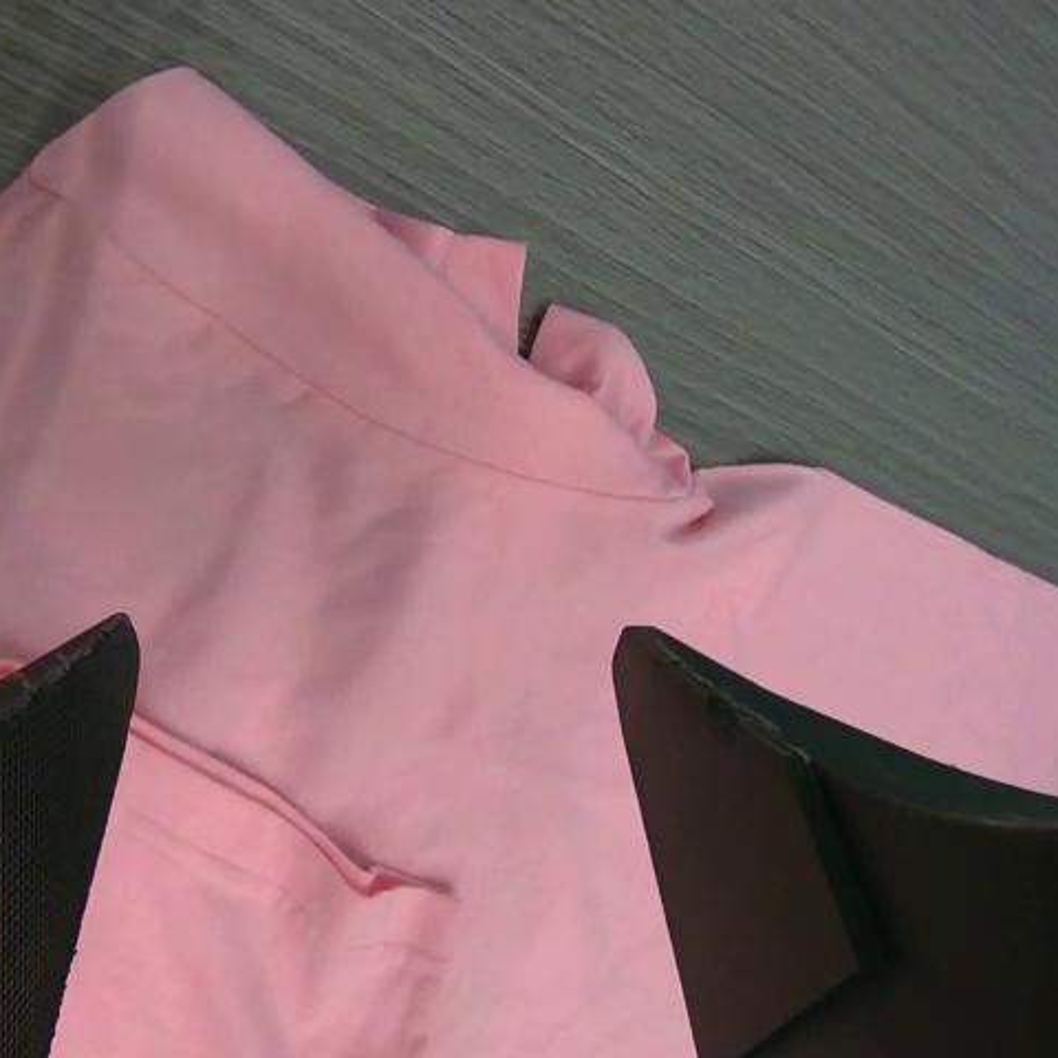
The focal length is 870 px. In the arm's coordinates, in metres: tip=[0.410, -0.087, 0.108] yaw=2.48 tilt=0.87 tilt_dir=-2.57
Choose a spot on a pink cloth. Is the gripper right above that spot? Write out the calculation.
Pink cloth: at (212, 397)
Going straight down, the gripper lands at: (260, 579)
Error right in the picture: about -0.012 m
Error up in the picture: about 0.048 m
Picture right, in the arm's axes = (cos(yaw), sin(yaw)) = (cos(2.48), sin(2.48)) = (-0.789, 0.614)
Picture up, in the arm's axes = (-sin(yaw), cos(yaw)) = (-0.614, -0.789)
Move = error right * picture right + error up * picture up = -0.012 * (-0.789, 0.614) + 0.048 * (-0.614, -0.789) = (-0.020, -0.045) m
New position = tip + move = (0.410, -0.087) + (-0.020, -0.045) = (0.390, -0.132) m
Distance to move = sqrt((-0.020)^2 + (-0.045)^2) = 0.049 m
Lined up (within 0.02 m)? 0.049 >= 0.02, so no
